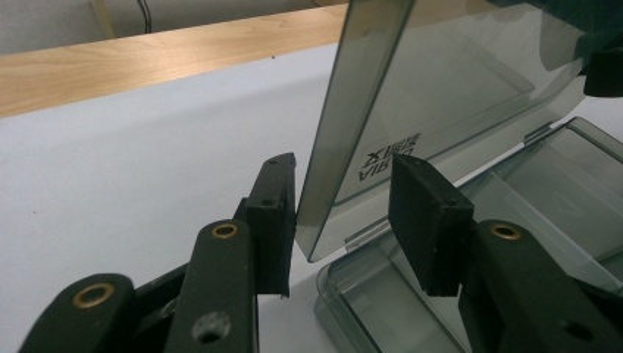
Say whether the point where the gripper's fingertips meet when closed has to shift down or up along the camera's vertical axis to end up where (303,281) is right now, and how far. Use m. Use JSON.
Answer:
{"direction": "down", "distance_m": 0.046}

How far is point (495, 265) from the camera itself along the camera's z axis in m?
0.061

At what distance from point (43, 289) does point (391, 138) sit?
0.148 meters

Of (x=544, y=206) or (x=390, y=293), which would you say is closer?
(x=390, y=293)

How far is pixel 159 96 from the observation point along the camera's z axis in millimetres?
209

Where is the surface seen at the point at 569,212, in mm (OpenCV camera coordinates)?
(139, 19, 170)

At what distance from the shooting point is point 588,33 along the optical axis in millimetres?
134

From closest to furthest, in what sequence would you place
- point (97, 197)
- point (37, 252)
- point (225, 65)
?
point (37, 252) < point (97, 197) < point (225, 65)

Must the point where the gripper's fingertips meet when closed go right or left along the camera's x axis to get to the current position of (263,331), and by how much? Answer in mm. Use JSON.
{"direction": "left", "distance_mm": 30}

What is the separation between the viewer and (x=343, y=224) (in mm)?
108

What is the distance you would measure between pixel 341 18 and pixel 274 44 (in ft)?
0.349

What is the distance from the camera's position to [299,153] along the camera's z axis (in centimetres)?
19.5

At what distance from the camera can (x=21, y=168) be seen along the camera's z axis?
16.1cm

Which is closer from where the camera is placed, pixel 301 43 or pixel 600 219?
pixel 600 219

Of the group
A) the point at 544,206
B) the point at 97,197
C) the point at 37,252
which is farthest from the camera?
the point at 544,206

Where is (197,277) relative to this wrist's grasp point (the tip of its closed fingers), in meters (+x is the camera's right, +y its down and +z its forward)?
(-0.031, 0.017, -0.052)

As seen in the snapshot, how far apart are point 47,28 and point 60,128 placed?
63.24 inches

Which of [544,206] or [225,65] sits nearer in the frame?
[544,206]

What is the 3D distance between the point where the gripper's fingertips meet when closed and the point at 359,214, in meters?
0.013

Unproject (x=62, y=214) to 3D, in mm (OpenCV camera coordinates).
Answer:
(-118, 18, 149)

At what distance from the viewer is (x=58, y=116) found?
186mm

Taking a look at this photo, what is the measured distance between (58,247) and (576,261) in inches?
8.73

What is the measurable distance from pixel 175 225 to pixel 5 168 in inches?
3.66

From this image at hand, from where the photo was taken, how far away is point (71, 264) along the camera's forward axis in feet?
0.446

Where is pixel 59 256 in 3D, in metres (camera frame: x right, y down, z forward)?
(-0.109, 0.035, 0.137)

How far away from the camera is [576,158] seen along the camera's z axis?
0.190m
